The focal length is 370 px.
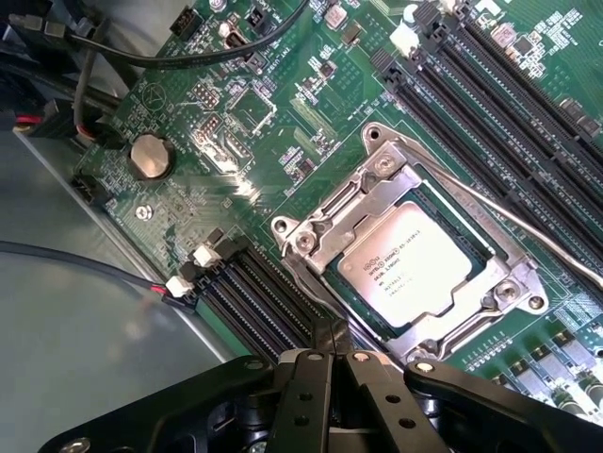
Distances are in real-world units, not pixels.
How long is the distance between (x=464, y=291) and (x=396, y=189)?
0.05 metres

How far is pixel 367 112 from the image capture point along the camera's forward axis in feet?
0.50

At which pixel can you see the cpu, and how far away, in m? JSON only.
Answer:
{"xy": [407, 274], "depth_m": 0.151}

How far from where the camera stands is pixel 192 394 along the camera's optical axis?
84 millimetres

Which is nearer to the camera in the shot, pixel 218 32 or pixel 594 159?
pixel 594 159

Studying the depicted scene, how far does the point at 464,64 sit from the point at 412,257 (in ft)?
0.25

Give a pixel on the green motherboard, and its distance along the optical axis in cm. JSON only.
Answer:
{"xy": [284, 124], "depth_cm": 16.1}

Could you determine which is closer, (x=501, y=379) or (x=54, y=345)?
(x=54, y=345)

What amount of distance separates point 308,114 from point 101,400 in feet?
0.43

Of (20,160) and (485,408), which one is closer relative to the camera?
(485,408)

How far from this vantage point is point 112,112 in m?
0.19

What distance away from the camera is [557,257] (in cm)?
14.1

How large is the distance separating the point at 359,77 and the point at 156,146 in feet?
0.31

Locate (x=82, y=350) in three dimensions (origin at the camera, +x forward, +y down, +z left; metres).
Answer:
(0.129, 0.042, 0.077)

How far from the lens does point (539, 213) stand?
14.1 centimetres

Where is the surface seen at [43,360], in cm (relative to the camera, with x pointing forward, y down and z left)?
(11.7, 4.1, 8.2)

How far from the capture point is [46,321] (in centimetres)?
12.7

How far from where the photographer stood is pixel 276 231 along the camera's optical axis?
0.17 m

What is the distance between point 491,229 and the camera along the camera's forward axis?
146 mm
